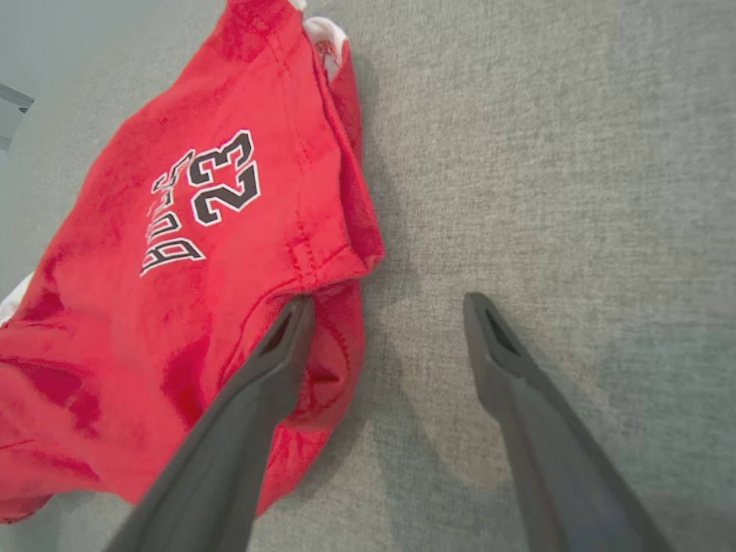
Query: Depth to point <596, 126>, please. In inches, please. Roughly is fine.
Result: 4
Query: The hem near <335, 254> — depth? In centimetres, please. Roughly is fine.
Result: 10
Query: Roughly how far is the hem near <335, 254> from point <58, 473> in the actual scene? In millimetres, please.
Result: 163
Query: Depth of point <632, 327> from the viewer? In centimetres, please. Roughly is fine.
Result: 8
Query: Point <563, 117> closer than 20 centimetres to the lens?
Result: Yes.
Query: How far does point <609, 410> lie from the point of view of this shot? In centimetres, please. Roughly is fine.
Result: 8
